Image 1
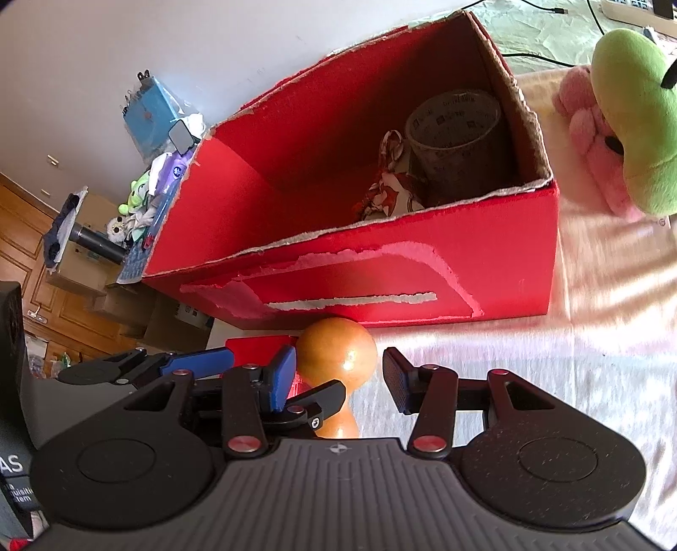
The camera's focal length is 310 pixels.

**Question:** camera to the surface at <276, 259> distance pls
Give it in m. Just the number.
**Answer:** 0.141

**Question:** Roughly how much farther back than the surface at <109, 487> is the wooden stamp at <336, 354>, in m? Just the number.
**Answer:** 0.146

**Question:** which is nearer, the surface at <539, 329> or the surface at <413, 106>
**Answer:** surface at <539, 329>

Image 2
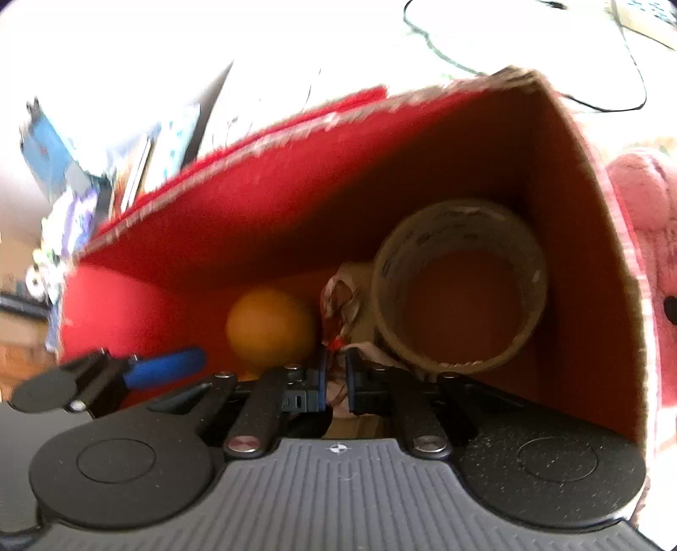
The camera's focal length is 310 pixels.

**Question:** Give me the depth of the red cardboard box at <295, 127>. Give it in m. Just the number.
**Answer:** 0.093

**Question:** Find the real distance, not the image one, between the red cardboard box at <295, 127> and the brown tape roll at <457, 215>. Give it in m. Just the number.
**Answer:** 0.085

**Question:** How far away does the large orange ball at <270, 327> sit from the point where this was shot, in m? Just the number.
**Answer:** 0.162

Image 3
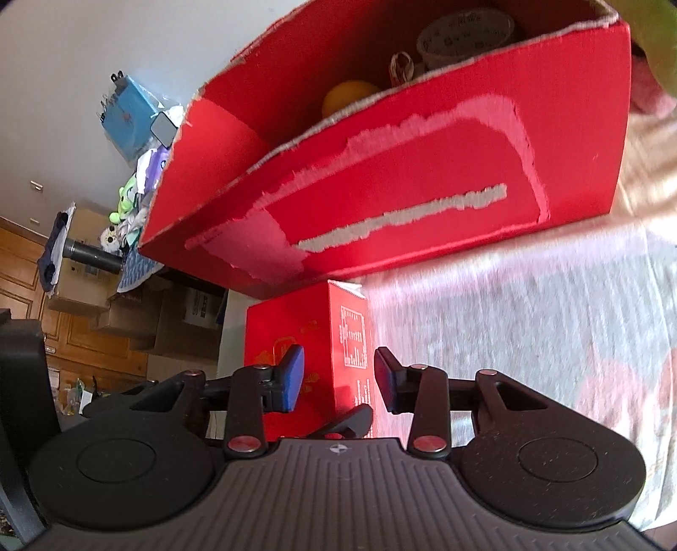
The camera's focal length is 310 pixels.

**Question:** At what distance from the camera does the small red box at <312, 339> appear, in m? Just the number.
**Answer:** 0.172

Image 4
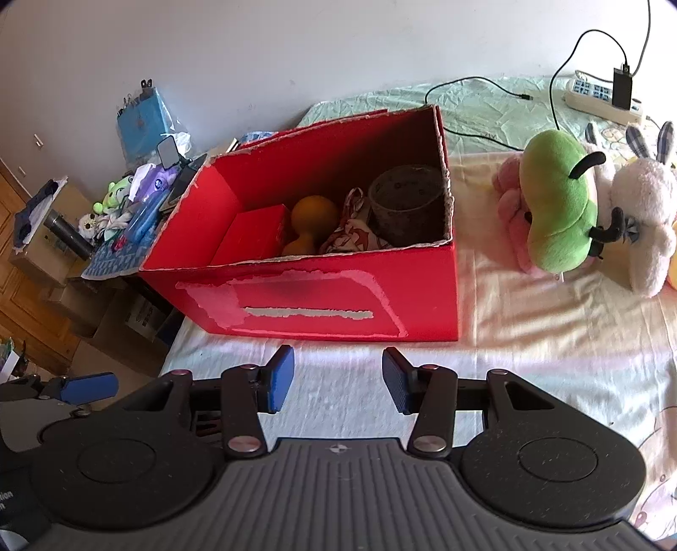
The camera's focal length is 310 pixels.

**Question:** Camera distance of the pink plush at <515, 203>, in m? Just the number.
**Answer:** 0.263

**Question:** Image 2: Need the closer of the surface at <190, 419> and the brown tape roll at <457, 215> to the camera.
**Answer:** surface at <190, 419>

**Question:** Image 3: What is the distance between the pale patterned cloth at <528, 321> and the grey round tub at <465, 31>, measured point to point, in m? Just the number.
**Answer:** 0.221

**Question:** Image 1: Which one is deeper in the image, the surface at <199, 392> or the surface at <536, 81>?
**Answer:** surface at <536, 81>

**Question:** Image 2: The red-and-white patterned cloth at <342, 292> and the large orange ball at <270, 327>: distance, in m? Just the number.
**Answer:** 0.043

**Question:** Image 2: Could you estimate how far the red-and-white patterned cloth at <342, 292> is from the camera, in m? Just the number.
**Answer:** 0.155

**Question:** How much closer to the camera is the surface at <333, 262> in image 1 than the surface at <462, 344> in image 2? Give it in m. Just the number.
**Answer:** 0.024

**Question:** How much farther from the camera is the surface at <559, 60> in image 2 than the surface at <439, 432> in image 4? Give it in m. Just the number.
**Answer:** 0.119

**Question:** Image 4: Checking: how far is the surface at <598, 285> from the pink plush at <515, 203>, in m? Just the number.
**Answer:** 0.114

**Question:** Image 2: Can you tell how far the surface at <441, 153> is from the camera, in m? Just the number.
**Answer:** 0.103

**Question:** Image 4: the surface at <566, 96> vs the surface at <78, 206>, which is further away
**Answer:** surface at <78, 206>

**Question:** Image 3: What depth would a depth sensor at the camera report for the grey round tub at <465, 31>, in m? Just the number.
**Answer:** 0.180

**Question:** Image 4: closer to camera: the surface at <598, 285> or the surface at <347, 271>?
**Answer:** surface at <347, 271>

